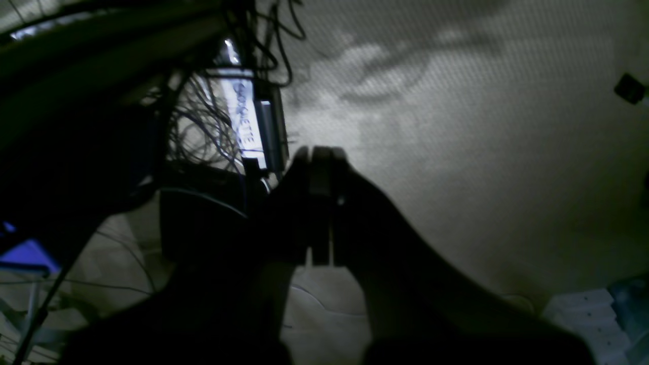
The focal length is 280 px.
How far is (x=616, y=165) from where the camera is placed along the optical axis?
78.5cm

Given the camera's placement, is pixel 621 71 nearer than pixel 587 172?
Yes

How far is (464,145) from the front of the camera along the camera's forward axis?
74.8 centimetres

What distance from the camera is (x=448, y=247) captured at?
0.96 m

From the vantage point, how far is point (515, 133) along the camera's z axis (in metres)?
0.73

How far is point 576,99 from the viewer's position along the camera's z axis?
26.69 inches

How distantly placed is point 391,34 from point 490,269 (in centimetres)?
91.2

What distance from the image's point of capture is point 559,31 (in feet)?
1.95

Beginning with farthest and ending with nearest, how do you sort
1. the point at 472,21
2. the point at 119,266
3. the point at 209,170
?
the point at 119,266 → the point at 209,170 → the point at 472,21

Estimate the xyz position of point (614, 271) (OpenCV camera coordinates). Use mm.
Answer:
(1114, 344, 1052)

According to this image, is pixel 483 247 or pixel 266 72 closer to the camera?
pixel 266 72

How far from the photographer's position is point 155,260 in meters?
0.94

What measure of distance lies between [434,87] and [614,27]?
39.1cm

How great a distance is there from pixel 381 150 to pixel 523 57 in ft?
1.24

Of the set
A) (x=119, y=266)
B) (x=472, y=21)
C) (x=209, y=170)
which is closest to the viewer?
(x=472, y=21)

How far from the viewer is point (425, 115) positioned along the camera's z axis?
0.70 metres

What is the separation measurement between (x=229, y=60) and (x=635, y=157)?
111.4 cm

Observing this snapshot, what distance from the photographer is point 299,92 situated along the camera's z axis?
0.67m

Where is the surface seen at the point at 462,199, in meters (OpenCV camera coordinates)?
(0.421, 0.053, 0.851)

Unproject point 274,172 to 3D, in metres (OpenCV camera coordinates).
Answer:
(-0.134, -0.027, 0.736)

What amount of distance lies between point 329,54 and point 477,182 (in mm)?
559

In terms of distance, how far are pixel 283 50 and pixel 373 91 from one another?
0.750ft
